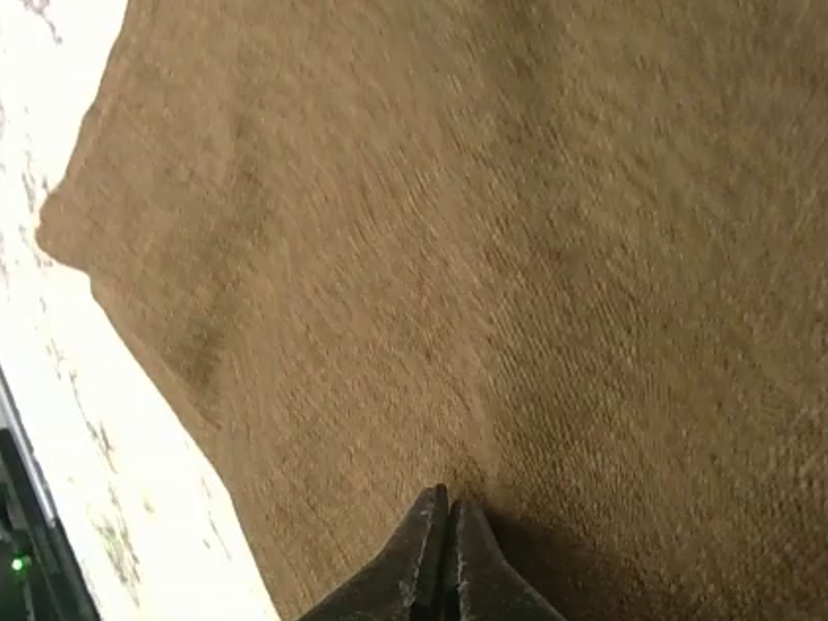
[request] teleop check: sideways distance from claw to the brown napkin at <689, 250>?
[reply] right by 3.3 centimeters
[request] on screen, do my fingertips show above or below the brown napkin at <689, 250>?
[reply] below
